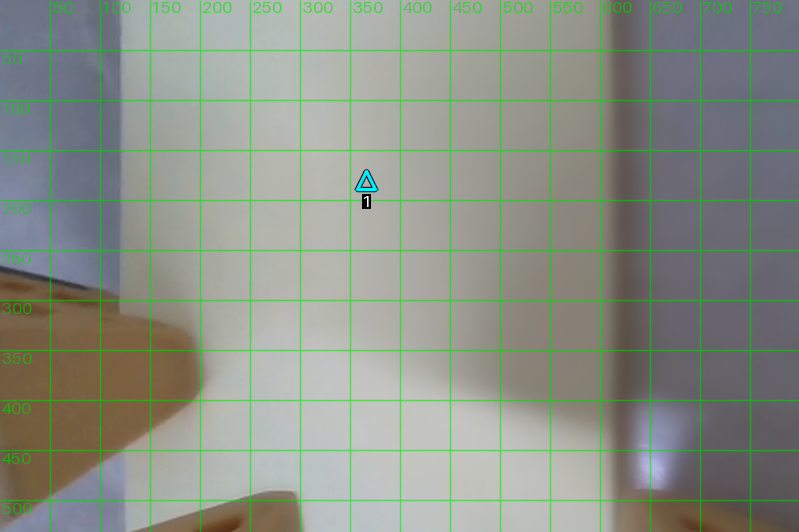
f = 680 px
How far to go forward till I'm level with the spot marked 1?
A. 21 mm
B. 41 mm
B

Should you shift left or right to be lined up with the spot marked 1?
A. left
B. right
A

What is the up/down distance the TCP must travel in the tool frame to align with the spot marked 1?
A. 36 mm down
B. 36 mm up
B

